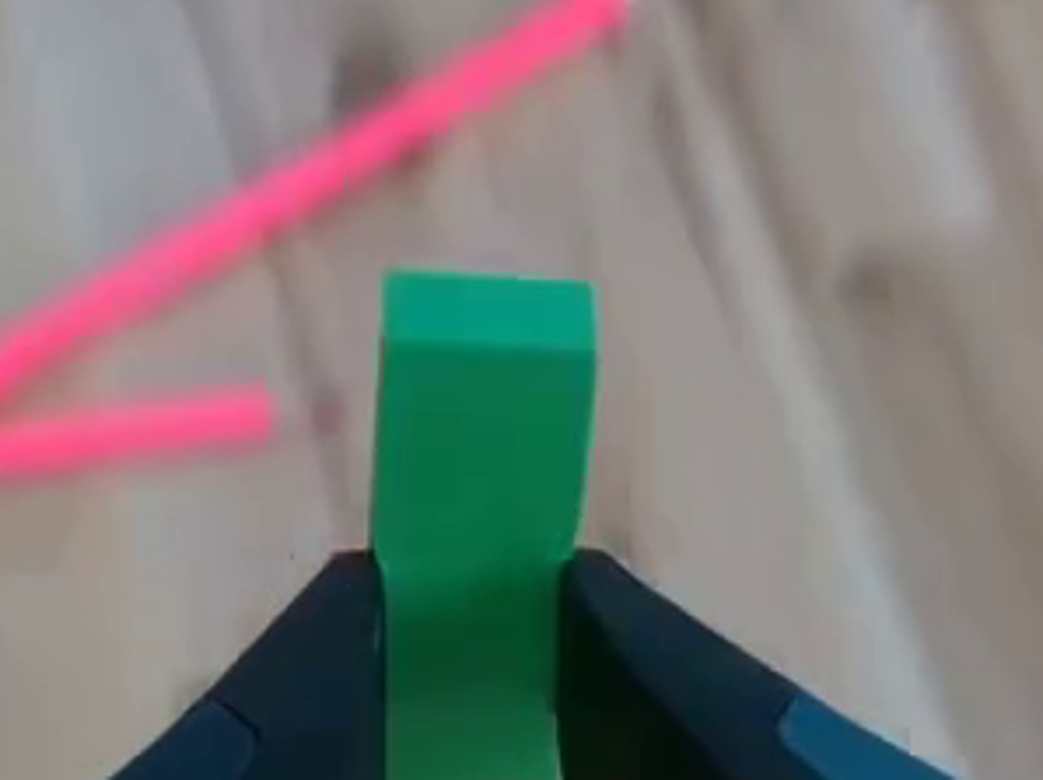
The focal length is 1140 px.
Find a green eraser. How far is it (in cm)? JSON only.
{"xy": [481, 533], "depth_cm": 9.9}
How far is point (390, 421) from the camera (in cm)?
9.7
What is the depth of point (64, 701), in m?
0.204
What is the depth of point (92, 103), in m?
0.229
